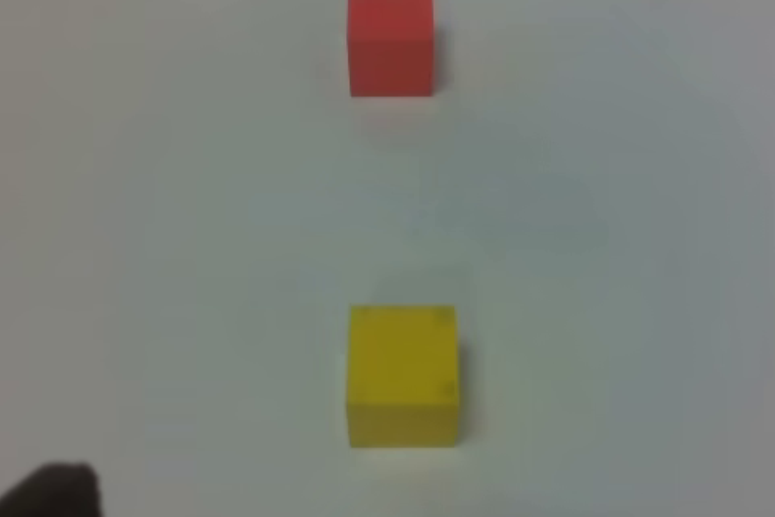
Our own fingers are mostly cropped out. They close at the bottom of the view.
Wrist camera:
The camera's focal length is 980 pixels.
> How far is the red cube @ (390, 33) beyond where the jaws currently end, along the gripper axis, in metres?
That'd be 0.344 m.
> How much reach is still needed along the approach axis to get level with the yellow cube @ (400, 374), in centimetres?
Roughly 20.4 cm.
